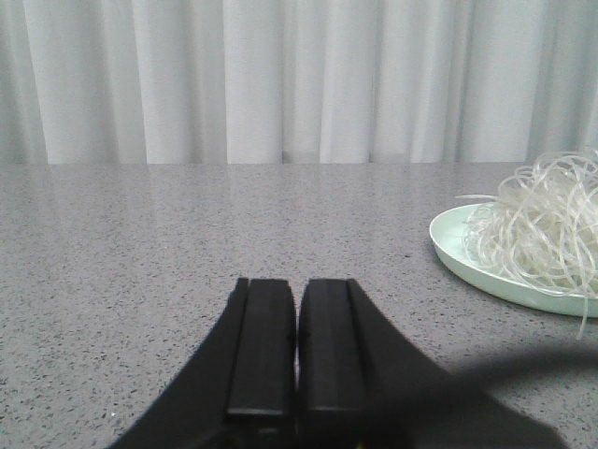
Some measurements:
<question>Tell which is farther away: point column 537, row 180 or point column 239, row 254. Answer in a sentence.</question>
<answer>Ranking point column 537, row 180 and point column 239, row 254 by depth, the farther comes out as point column 239, row 254.</answer>
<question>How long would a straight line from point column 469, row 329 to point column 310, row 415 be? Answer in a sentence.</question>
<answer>Measured point to point, point column 469, row 329 and point column 310, row 415 are 24.4 centimeters apart.</answer>
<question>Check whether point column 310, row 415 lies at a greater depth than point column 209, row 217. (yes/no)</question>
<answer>No</answer>
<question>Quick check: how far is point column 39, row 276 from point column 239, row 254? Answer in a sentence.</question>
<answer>The real-world distance between point column 39, row 276 and point column 239, row 254 is approximately 15.8 centimeters.</answer>
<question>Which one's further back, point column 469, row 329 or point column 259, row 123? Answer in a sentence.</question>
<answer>Comparing point column 259, row 123 and point column 469, row 329, the more distant object is point column 259, row 123.</answer>
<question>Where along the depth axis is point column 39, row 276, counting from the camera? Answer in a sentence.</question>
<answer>The picture puts point column 39, row 276 at a depth of 36.9 centimeters.</answer>
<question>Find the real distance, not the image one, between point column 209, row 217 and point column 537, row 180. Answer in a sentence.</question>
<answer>Measured point to point, point column 209, row 217 and point column 537, row 180 are 31.5 centimeters apart.</answer>
